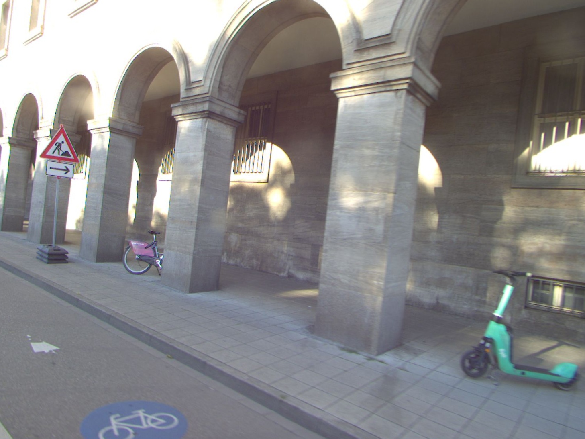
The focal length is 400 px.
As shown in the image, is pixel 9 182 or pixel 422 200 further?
pixel 9 182

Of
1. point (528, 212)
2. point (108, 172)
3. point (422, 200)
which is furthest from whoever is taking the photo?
point (108, 172)

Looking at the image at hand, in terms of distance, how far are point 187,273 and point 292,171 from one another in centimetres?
424

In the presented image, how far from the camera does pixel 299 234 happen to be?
9893 millimetres

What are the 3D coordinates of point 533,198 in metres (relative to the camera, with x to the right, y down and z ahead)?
(4.05, -0.33, 6.98)

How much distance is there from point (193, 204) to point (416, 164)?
3.87 metres

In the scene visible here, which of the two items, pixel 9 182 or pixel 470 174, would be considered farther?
pixel 9 182

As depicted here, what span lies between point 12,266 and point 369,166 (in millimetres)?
7405

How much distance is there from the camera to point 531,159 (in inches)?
281

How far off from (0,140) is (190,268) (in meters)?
12.1

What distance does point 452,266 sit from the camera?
763cm

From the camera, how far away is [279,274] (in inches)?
397

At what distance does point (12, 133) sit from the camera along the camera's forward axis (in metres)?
13.7

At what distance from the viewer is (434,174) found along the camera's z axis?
7991 mm

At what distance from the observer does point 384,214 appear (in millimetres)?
4829

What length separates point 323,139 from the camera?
9.63 m

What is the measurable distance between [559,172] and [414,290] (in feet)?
10.3

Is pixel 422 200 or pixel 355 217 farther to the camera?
pixel 422 200

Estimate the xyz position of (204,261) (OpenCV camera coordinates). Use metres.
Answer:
(-1.62, 0.74, 7.13)

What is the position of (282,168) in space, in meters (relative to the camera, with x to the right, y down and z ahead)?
(-0.26, -1.26, 10.31)

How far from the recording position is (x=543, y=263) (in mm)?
6805

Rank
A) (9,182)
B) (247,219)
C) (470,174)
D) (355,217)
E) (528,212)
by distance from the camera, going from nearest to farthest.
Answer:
(355,217), (528,212), (470,174), (247,219), (9,182)

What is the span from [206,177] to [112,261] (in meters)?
4.09
